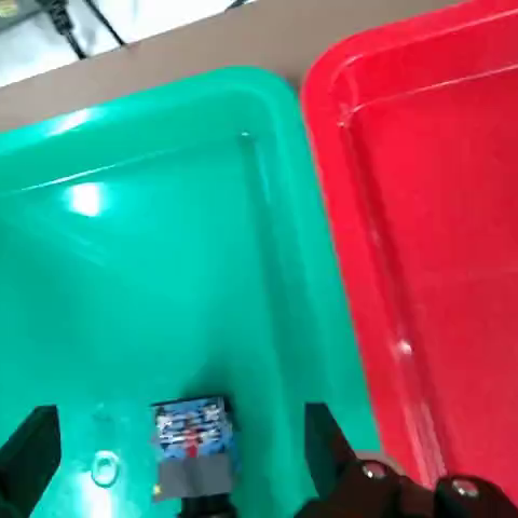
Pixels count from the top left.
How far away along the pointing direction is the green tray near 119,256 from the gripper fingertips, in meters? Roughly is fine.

Estimated 0.09 m.

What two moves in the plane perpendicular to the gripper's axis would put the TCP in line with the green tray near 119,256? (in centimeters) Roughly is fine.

Move the gripper 4 cm left and 5 cm up.

